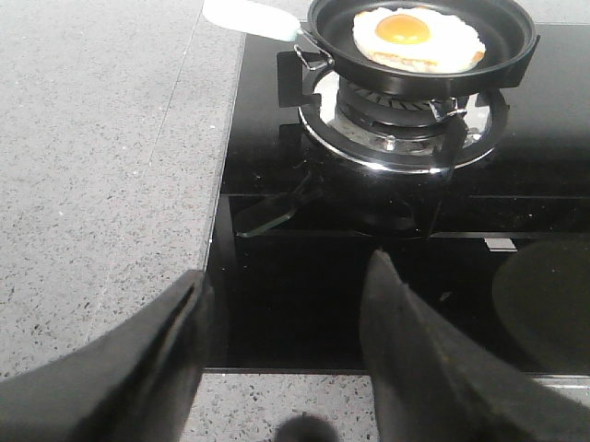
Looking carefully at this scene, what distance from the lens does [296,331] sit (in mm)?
258

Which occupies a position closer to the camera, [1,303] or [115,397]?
[115,397]

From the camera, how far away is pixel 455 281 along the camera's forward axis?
280mm

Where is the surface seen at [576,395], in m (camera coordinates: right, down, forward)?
(0.145, 0.101, 0.235)

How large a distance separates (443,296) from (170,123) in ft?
0.87

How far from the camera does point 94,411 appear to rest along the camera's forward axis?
61mm

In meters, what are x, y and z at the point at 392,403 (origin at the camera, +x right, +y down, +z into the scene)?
(0.021, 0.045, 0.100)

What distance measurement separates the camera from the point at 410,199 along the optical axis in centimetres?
32.8

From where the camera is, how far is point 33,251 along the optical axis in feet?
0.98

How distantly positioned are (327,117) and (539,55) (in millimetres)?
257

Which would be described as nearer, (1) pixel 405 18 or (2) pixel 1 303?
(2) pixel 1 303

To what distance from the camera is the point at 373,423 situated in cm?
22.7

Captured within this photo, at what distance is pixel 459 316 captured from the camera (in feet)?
0.86

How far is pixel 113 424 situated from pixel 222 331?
0.20 metres

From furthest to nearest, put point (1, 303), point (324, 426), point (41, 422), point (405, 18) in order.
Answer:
point (405, 18), point (1, 303), point (324, 426), point (41, 422)

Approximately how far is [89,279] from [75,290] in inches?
0.40

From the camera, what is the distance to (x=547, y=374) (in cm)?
24.0

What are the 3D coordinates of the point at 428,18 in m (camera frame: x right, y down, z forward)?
(0.108, -0.148, 0.370)

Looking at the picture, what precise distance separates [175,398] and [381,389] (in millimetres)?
47

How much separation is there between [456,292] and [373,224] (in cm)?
7.0

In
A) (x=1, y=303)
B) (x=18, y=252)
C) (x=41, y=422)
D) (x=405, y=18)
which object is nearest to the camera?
(x=41, y=422)

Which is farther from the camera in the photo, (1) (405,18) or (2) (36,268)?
(1) (405,18)

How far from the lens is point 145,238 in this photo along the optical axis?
30.8 centimetres
